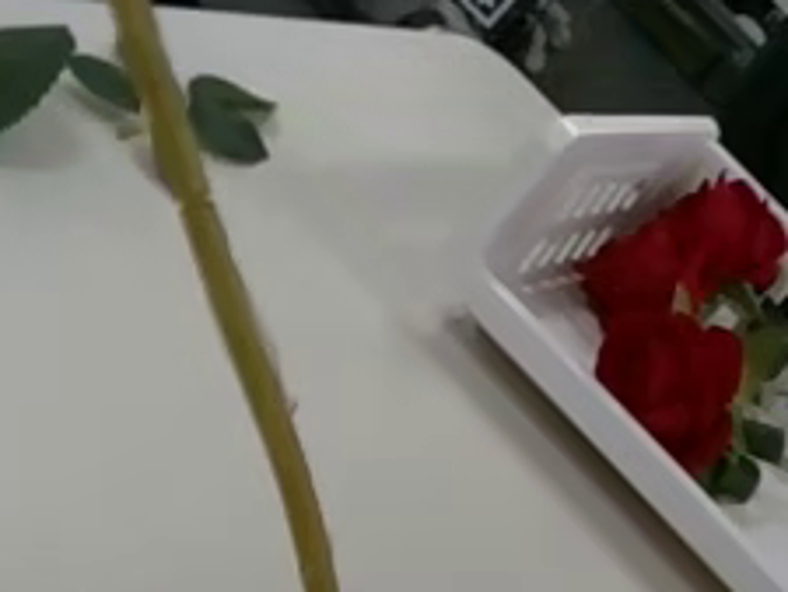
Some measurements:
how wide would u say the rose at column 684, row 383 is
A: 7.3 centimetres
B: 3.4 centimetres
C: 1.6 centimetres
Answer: A: 7.3 centimetres
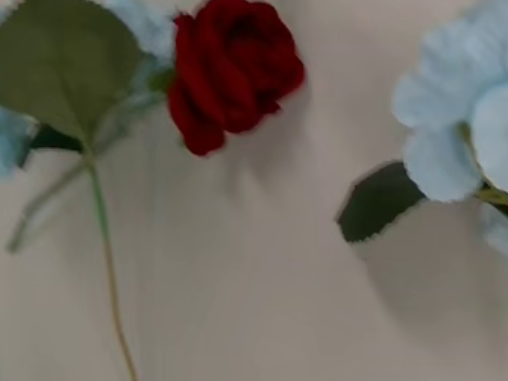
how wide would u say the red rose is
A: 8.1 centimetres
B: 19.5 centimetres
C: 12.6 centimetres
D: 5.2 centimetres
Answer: A: 8.1 centimetres
